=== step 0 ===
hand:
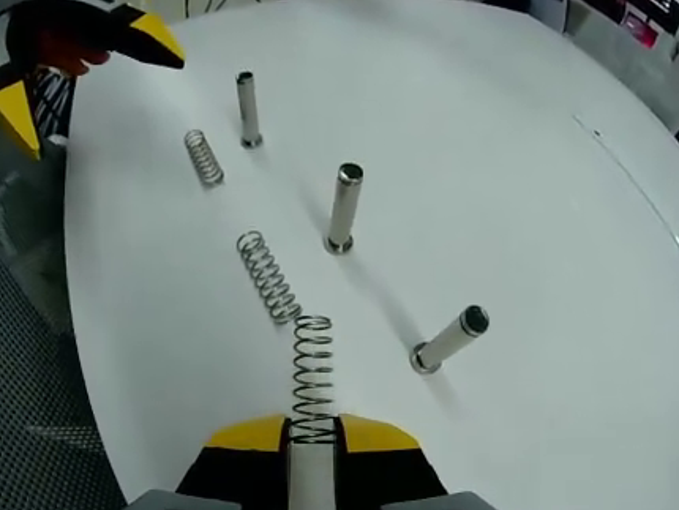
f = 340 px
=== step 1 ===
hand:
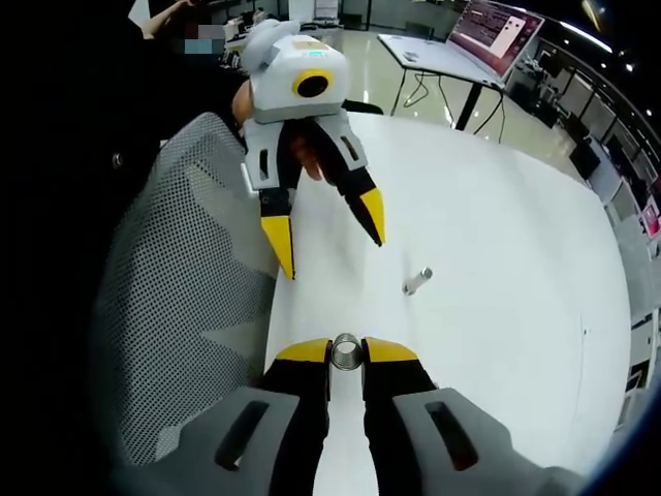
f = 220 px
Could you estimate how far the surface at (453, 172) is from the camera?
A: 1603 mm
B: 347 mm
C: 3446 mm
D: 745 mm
B
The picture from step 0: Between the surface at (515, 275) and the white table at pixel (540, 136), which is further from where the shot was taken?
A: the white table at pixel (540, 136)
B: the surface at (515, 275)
A
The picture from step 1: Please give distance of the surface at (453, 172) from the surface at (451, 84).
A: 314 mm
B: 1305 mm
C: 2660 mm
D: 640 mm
C
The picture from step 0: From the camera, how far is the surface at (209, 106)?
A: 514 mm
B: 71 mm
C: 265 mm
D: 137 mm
C
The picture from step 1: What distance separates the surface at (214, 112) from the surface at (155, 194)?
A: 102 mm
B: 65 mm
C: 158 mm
A
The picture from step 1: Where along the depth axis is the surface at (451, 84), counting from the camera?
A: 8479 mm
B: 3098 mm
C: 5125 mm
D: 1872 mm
D
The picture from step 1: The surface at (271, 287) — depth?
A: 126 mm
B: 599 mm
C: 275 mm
C
